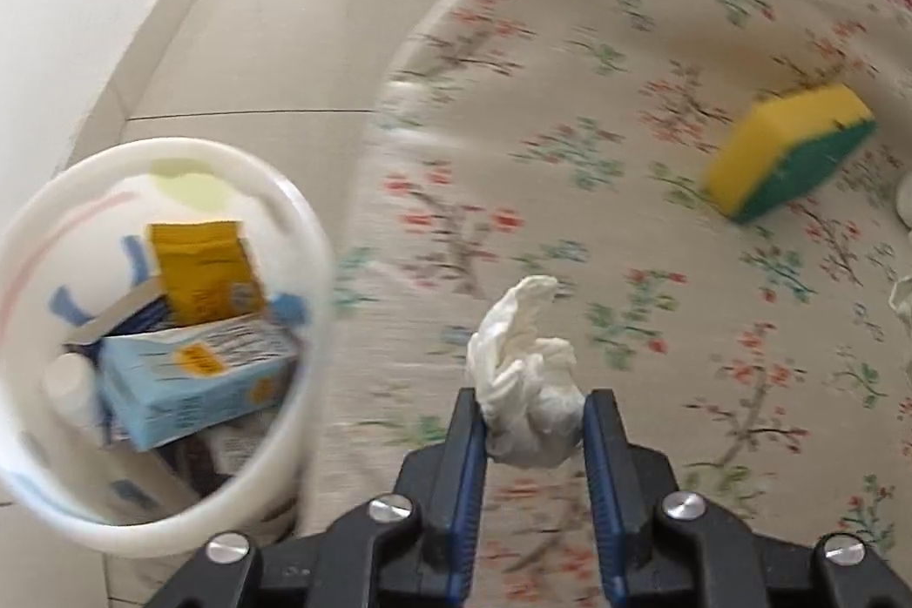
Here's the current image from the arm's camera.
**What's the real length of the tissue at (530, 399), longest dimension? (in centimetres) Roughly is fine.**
4 centimetres

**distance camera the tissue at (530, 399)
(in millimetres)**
110 millimetres

